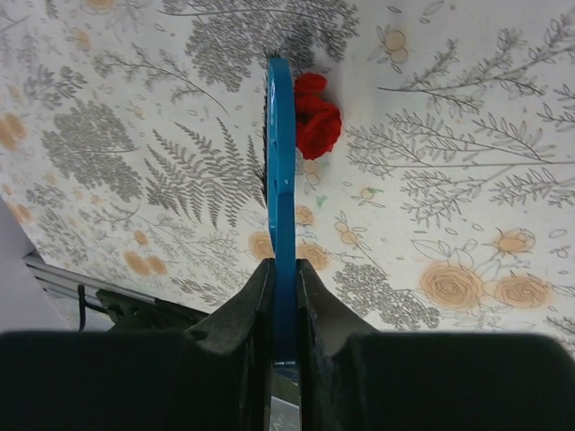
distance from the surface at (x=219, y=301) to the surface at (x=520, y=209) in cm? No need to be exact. ~30 centimeters
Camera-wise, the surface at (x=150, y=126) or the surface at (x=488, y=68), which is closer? Should be the surface at (x=488, y=68).
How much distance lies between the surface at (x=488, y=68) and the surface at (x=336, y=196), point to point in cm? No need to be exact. About 12 centimeters, straight-line.
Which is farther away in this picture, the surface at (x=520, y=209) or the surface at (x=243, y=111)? My answer is the surface at (x=243, y=111).
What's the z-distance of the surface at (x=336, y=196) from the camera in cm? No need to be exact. Its depth is about 26 centimeters.
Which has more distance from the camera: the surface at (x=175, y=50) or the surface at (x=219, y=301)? The more distant is the surface at (x=219, y=301).
